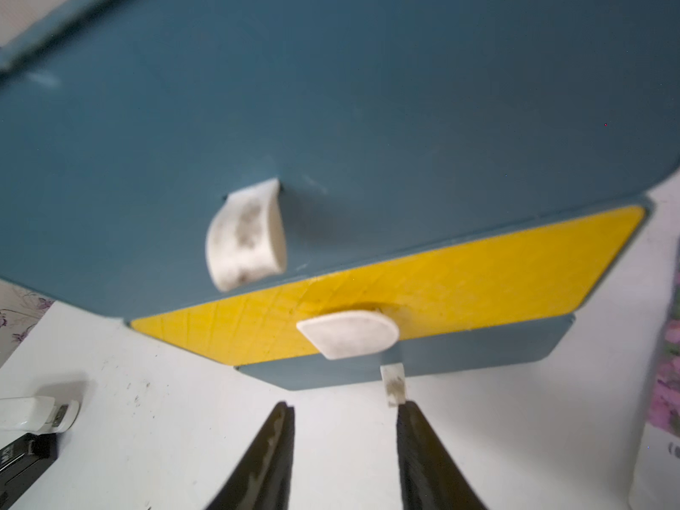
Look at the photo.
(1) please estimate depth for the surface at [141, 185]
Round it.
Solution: That's 6 centimeters.
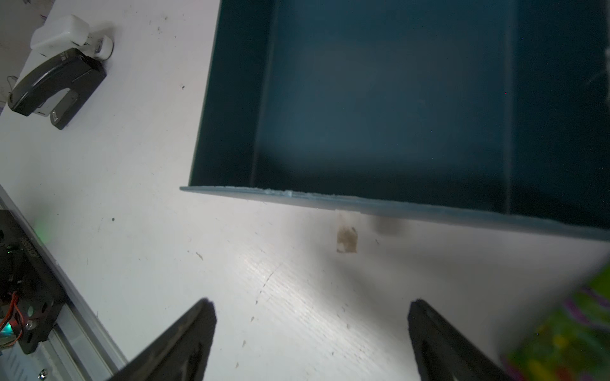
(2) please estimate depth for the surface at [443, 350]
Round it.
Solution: That's 8 centimeters.
